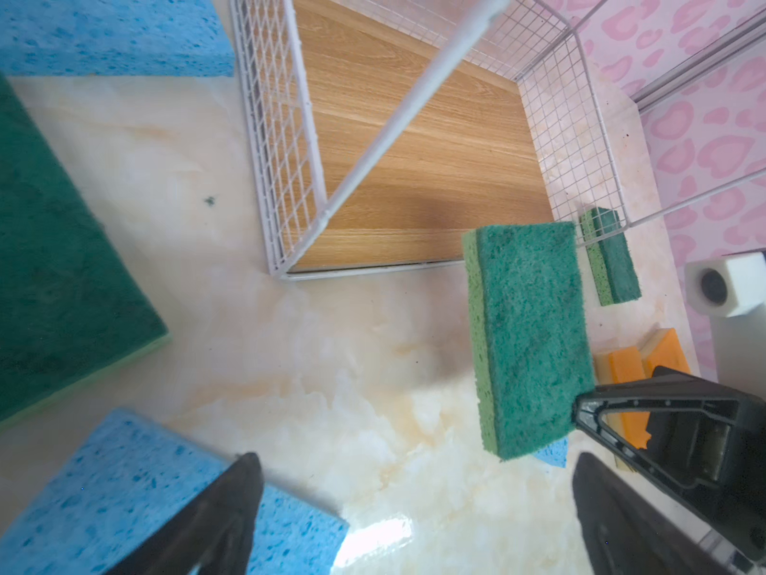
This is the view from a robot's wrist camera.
<question>In the hand cam, gripper up or down to aim squarely at the green-topped sponge located at [60, 314]?</question>
<answer>In the picture, up.</answer>
<question>Am I, at my fingertips, closer than 7.4 cm to the green sponge located at [533, 358]? Answer yes or no.</question>
<answer>No.</answer>
<question>Say whether the arm needs to shift left or right to align with the blue sponge located at [137, 472].</question>
<answer>For the blue sponge located at [137, 472], it's left.</answer>
<question>left or right of the jaws: the lowest oak board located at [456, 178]</question>
<answer>Right, no doubt.</answer>
<question>To grab the green-topped sponge located at [60, 314], do I steer left or right?</question>
<answer>My answer: left.</answer>
